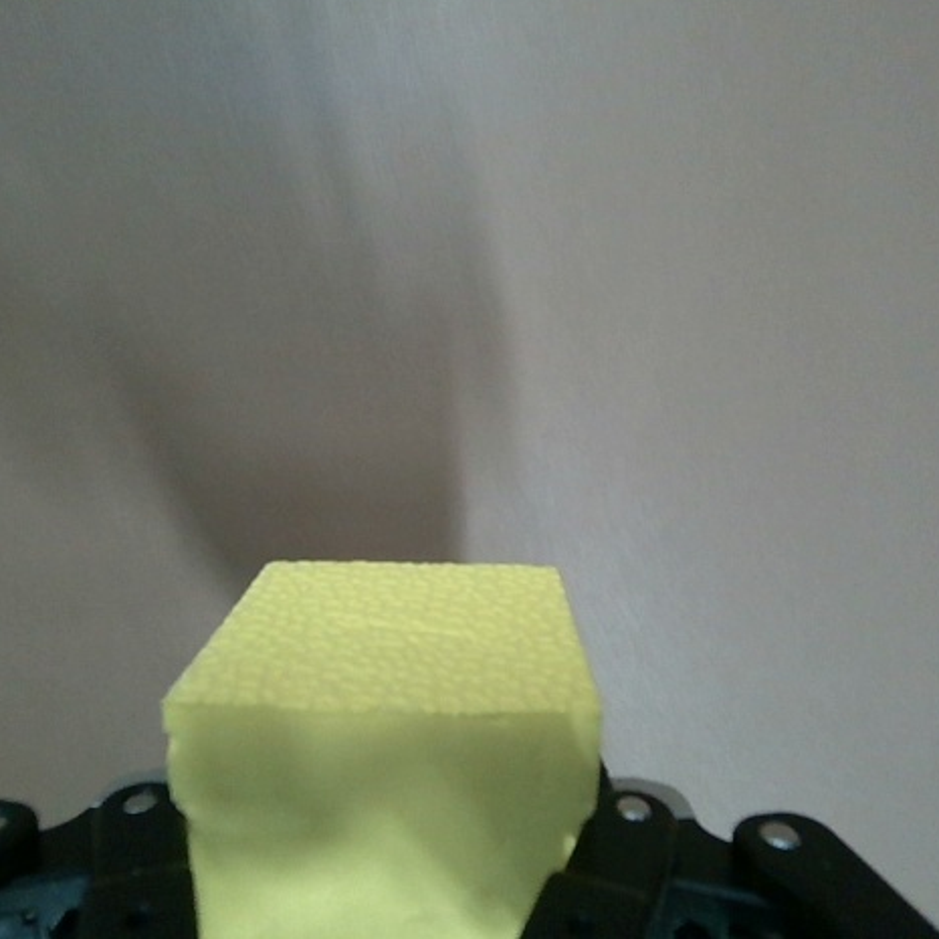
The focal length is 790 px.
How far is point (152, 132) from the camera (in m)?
0.186
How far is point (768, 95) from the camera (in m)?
0.195
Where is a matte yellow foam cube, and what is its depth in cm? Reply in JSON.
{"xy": [384, 721], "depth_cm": 10.3}
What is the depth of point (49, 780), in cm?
22.5
